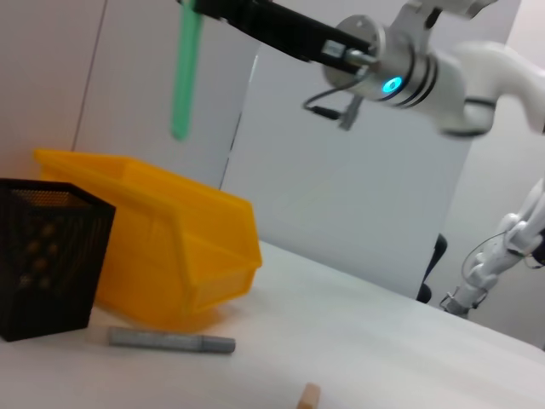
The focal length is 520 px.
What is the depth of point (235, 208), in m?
0.575
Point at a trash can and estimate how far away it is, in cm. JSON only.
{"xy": [171, 247], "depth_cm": 46.0}
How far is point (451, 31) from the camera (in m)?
0.849
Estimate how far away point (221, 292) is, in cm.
51.3
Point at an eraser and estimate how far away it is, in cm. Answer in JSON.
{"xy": [308, 396], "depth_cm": 42.9}
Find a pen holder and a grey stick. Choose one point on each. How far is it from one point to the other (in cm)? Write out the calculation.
Pen holder: at (47, 256), depth ≈ 39.9 cm
Grey stick: at (171, 342), depth ≈ 45.1 cm
Offset across the image ≈ 11.6 cm
Depth offset = 45.1 - 39.9 = 5.2 cm
Distance = √(offset across the image² + depth offset²) = √(11.6² + 5.2²) = 12.7 cm
